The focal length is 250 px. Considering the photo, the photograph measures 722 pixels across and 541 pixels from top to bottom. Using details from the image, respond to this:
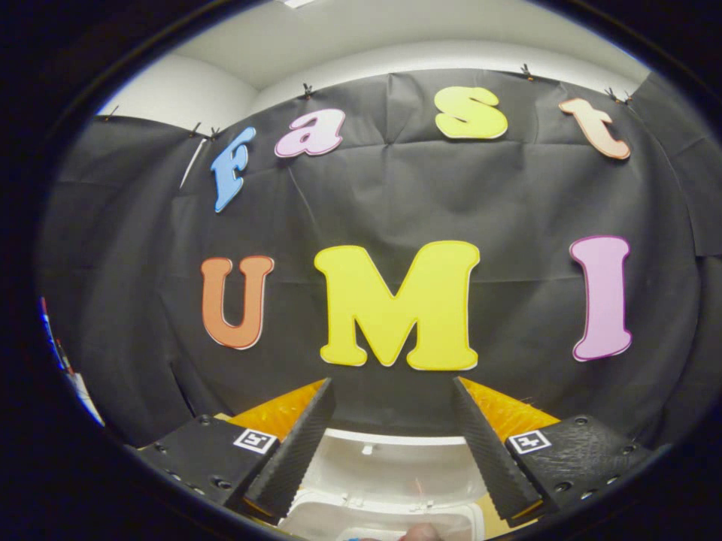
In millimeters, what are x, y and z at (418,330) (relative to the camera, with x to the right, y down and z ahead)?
(114, 139, 460)

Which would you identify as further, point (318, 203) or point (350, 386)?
point (318, 203)

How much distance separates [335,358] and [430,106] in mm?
794

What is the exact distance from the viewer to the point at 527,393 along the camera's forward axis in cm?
35.1

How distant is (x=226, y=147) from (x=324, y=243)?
30.47 inches

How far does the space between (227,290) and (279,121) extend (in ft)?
2.28

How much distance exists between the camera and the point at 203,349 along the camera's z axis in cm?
66.2

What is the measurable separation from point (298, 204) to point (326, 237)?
14.8cm

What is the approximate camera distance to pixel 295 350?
55.8 cm

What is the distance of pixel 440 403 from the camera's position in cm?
43.0

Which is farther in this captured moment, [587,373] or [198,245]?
[198,245]

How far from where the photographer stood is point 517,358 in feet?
1.22

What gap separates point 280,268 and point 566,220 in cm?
69.2

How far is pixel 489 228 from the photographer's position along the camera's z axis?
0.43 metres

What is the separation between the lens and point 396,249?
1.612 ft

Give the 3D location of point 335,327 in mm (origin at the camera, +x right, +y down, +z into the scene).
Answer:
(-61, 146, 527)

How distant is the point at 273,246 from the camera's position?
61.0 centimetres

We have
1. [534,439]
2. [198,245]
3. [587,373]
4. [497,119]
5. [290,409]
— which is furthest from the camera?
[198,245]

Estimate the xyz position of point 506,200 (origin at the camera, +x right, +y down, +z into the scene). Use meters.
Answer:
(0.304, -0.177, 0.424)

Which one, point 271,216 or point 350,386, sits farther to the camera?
point 271,216

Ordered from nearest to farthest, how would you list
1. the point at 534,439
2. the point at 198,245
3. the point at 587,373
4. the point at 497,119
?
the point at 534,439
the point at 587,373
the point at 497,119
the point at 198,245

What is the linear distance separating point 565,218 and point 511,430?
1.702 ft

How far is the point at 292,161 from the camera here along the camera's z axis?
63.1 cm
